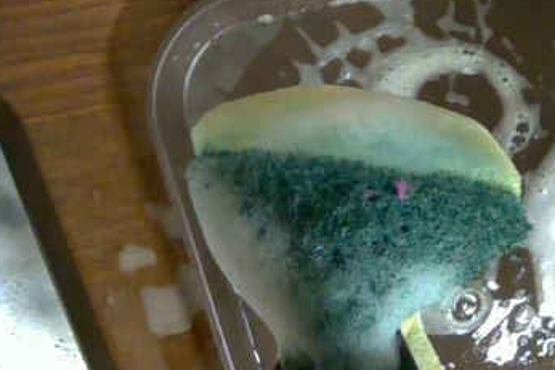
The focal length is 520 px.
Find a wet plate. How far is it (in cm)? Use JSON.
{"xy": [486, 26], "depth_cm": 24.3}
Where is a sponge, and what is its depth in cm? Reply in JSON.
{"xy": [355, 186], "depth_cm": 7.7}
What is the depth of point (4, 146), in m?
0.21
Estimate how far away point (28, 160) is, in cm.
21.0
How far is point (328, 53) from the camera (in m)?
0.23
